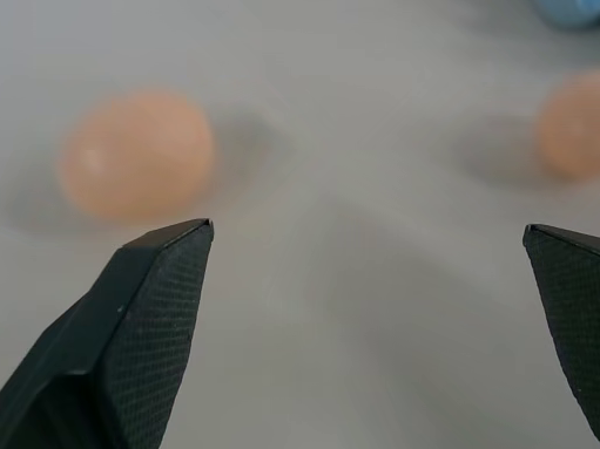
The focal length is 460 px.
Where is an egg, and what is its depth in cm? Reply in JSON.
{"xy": [137, 160], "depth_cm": 14.0}
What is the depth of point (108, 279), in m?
0.068
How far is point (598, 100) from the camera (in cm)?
17.1
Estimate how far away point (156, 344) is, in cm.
7.1
